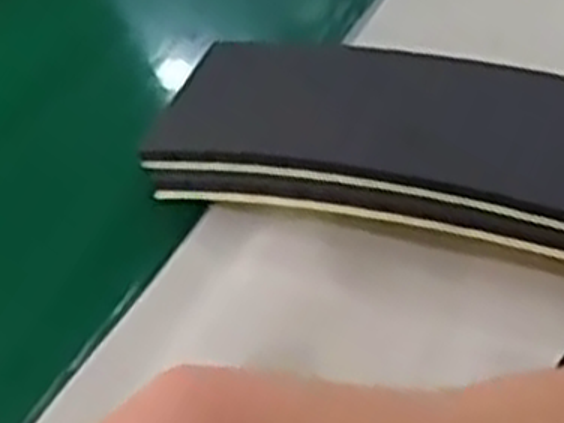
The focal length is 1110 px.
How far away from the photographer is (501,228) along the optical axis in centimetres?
49.8

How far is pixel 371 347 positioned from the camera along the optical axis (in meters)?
0.50

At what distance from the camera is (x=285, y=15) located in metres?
2.12

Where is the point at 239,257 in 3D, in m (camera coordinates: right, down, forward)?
(-0.019, 0.021, 0.533)

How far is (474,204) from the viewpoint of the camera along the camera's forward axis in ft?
1.64

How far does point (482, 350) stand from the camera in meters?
0.48

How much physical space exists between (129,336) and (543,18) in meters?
0.31

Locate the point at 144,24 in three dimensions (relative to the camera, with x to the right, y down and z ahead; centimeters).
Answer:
(-24.9, -34.9, 214.7)

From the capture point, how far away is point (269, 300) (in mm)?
517

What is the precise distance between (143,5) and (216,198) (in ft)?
5.28

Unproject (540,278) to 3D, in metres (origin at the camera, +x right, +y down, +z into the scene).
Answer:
(0.119, 0.031, 0.506)

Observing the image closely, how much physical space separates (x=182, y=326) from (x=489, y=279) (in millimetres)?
140

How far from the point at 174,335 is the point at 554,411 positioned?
253 mm

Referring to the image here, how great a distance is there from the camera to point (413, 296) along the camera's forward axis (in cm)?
50.7

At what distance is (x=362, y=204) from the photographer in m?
0.52

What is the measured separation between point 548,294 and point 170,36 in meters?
1.71

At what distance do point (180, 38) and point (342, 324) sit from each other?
1.71m

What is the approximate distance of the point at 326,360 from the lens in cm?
49.8
